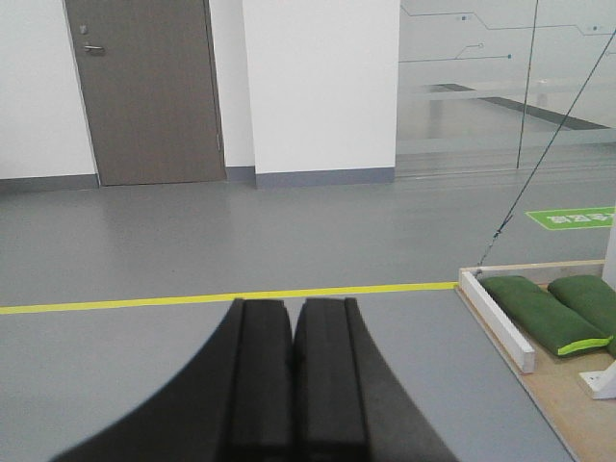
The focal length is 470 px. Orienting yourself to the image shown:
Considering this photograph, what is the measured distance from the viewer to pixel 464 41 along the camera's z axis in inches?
123.36

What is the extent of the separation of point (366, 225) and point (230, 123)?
1.35m

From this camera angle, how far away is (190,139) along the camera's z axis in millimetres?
3414

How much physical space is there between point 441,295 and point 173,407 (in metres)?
1.91

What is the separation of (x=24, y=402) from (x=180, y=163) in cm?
224.2

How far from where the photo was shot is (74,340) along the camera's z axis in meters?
1.72

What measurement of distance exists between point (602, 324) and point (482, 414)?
55.7cm

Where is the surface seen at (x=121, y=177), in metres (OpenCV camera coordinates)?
(-1.278, -0.232, 3.503)

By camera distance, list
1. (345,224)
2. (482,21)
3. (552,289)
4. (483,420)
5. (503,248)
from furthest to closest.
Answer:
(482,21) → (345,224) → (503,248) → (552,289) → (483,420)

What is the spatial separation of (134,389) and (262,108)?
2074 mm

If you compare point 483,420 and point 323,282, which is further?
point 323,282

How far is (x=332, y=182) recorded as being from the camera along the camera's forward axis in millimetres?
3311

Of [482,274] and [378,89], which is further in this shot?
[378,89]

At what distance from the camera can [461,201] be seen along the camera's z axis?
2864 mm

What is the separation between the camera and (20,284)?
215.0 cm

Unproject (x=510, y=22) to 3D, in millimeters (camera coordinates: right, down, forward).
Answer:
(1383, -1206, 3105)

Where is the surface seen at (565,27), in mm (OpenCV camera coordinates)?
(1751, -1184, 3125)

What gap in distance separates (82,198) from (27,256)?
930 mm

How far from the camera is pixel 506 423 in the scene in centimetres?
126.7

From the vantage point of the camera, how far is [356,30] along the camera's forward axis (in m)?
2.97

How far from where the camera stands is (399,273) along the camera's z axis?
2057mm

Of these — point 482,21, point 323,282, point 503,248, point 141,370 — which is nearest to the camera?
point 141,370

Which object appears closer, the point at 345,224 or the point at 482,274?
the point at 482,274
